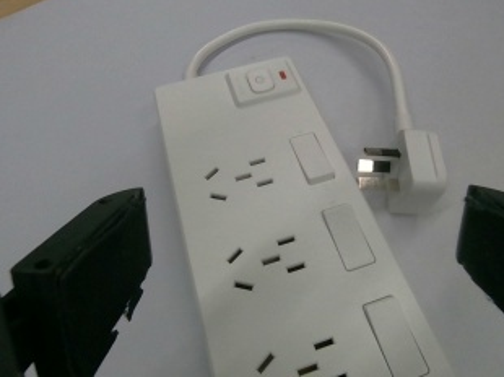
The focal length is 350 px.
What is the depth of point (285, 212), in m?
0.164
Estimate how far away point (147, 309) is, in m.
0.167
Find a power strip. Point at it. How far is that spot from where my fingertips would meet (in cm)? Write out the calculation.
Where the fingertips would meet: at (296, 205), depth ≈ 11.4 cm
Power strip: at (280, 231), depth ≈ 15.9 cm
Forward = object depth - fingertip depth = 15.9 - 11.4 = 4.5 cm
Right of the fingertips ≈ -0.3 cm
Down from the fingertips ≈ 1.5 cm
Total distance = sqrt(forward^2 + right^2 + down^2) = sqrt(4.5^2 + (-0.3)^2 + 1.5^2) = 4.8 cm
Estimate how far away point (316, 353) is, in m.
0.134
